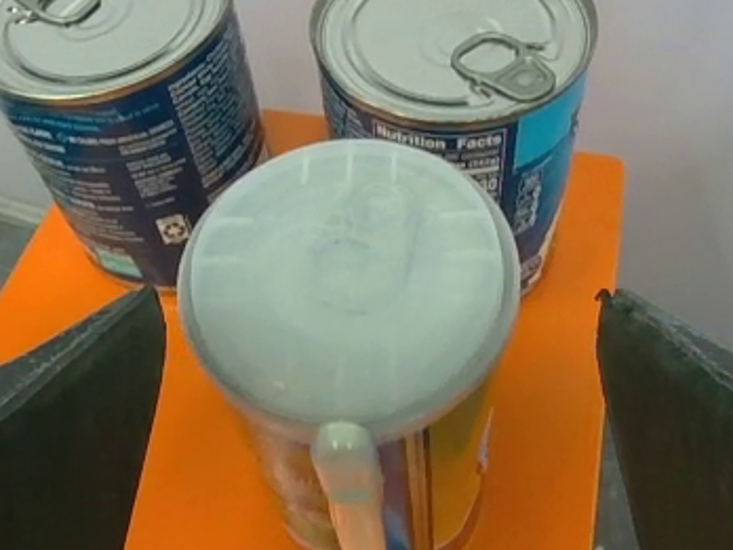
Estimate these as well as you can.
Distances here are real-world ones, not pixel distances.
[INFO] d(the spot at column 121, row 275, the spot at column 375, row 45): 14cm
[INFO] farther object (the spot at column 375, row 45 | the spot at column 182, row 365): The spot at column 182, row 365
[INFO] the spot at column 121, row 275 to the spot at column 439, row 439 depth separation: 16cm
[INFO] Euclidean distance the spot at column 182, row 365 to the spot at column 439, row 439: 17cm
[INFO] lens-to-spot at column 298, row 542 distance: 23cm
